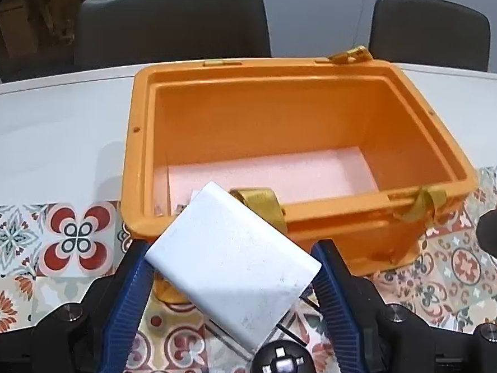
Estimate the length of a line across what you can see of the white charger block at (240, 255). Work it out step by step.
Physical size: about 3.2 cm
Opposite edges: (197, 306), (268, 223)
Size in pixels = sqrt((268 - 197)^2 + (306 - 223)^2) = 109 px
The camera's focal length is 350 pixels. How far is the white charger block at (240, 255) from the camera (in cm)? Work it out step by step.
Distance from the camera = focal length * physical size / size in pixels = 350 * 3.2 / 109 = 10.3 cm
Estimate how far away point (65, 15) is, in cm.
98.3
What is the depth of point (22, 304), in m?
0.296
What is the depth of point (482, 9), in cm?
102.1
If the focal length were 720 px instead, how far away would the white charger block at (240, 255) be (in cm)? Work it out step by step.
Distance from the camera = focal length * physical size / size in pixels = 720 * 3.2 / 109 = 21.1 cm
